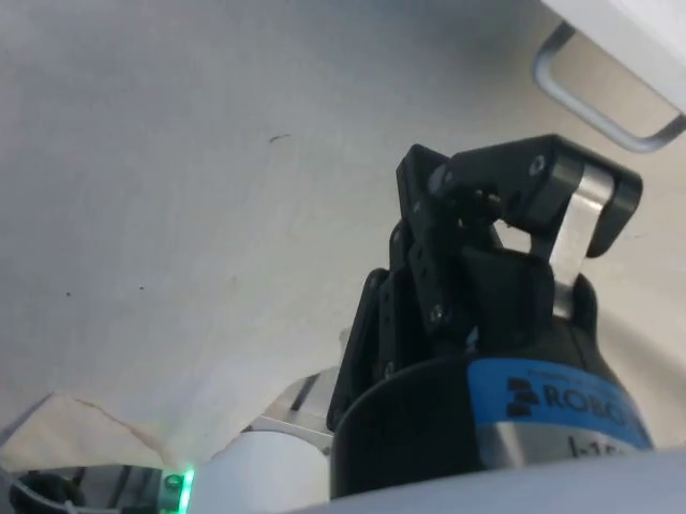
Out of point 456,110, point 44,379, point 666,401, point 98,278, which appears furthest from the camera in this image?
point 666,401

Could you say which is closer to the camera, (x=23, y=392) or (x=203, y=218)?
(x=203, y=218)

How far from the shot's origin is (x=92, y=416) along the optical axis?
596mm

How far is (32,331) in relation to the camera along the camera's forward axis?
55.3 cm

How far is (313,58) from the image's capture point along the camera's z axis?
45.9 cm

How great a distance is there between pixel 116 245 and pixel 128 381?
13.6cm

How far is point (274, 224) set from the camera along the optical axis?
20.49 inches

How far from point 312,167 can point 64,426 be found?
33.4 centimetres

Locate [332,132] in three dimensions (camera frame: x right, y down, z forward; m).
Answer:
(-0.009, -0.102, 0.487)

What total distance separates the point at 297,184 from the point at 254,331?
0.142 meters

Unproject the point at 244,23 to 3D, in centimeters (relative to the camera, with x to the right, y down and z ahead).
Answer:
(-6.8, -16.6, 44.4)

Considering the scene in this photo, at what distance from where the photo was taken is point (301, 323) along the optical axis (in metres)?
0.569

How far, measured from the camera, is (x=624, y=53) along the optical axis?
0.647 ft

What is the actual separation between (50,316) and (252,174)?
0.213 metres

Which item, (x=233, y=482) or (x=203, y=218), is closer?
(x=203, y=218)

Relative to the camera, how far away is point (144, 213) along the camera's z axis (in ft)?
1.667

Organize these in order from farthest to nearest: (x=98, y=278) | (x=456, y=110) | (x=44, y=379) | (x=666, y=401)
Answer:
(x=666, y=401)
(x=44, y=379)
(x=98, y=278)
(x=456, y=110)

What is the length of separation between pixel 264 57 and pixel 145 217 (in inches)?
6.14

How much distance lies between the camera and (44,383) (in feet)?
1.901

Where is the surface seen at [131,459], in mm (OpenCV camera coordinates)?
(-198, 178, 609)

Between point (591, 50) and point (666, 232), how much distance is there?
0.574 feet

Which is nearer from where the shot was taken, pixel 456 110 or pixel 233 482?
pixel 456 110

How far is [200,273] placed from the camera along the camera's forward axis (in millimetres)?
538
